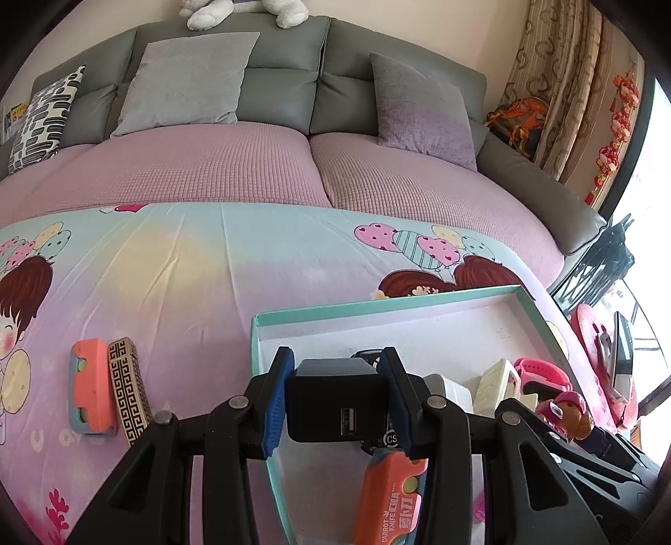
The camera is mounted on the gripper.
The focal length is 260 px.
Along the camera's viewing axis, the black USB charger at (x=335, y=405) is 9 cm out.
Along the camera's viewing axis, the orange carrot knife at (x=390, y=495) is 10 cm out.
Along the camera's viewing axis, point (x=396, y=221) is 35 cm out.
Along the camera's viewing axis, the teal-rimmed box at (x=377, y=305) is 19 cm out.
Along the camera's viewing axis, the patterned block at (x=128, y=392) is 12 cm out.
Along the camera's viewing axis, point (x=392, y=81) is 61 cm out.
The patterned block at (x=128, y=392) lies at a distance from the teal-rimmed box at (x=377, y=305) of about 19 cm.
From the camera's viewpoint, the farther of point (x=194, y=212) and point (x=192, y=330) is point (x=194, y=212).
